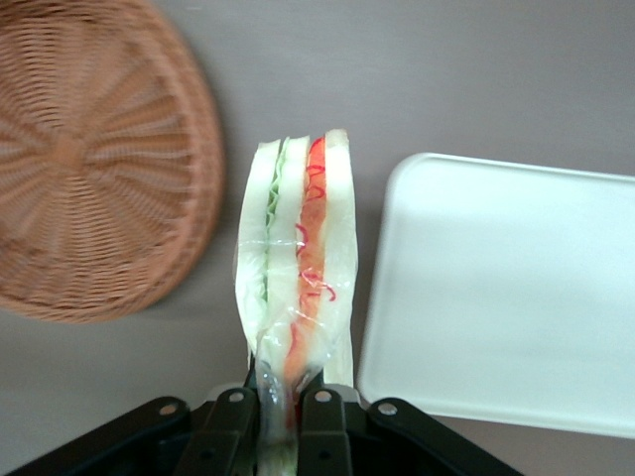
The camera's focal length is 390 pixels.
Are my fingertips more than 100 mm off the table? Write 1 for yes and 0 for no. 1
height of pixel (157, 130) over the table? 15 mm
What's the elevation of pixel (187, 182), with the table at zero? 16 mm
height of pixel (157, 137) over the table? 15 mm
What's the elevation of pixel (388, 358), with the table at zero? 0 mm
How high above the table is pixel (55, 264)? 17 mm
